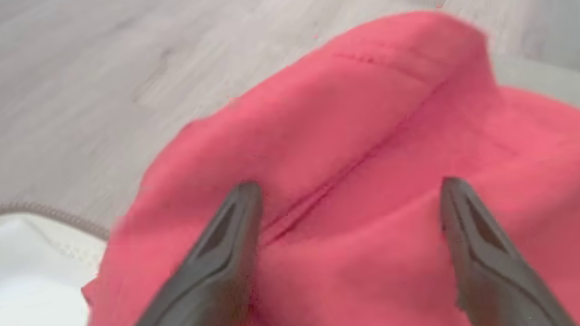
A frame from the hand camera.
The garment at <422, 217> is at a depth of 98 mm.
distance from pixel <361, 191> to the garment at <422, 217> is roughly 16 mm
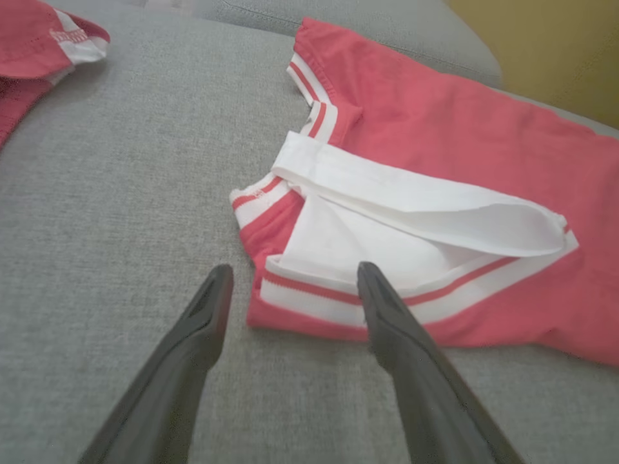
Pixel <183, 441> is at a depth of 62 mm.
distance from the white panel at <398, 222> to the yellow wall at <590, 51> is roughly 626 mm
